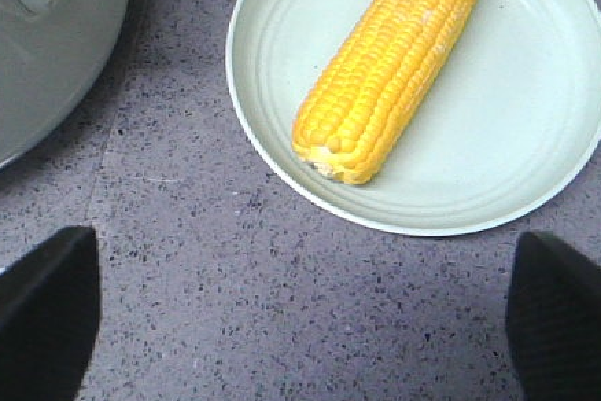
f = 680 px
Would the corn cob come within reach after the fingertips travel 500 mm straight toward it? Yes
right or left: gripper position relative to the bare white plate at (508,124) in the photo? Left
